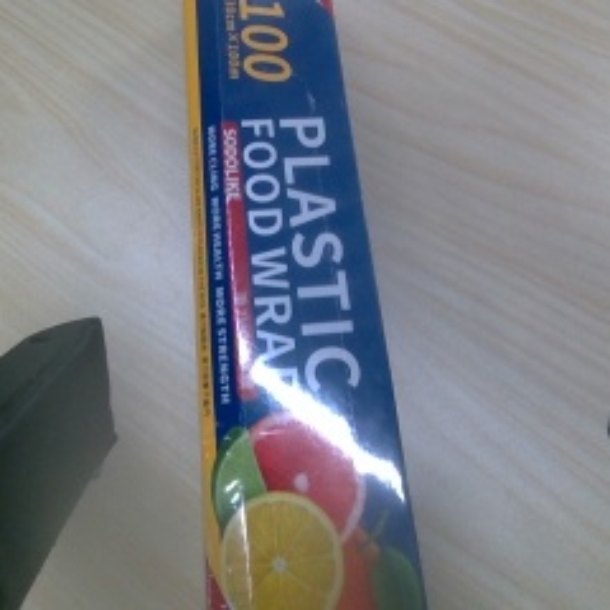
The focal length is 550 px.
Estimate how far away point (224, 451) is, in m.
0.134
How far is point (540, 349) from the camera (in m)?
0.197
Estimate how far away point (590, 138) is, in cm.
22.6
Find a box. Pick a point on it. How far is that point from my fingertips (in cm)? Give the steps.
Where the fingertips would meet: at (352, 336), depth ≈ 11.2 cm
Box: at (311, 547), depth ≈ 12.6 cm
Ahead = object depth - fingertip depth = 12.6 - 11.2 = 1.4 cm
Right of the fingertips ≈ -0.8 cm
Down from the fingertips ≈ 4.9 cm
Straight-line distance = √(ahead² + right² + down²) = √(1.4² + (-0.8)² + 4.9²) = 5.2 cm
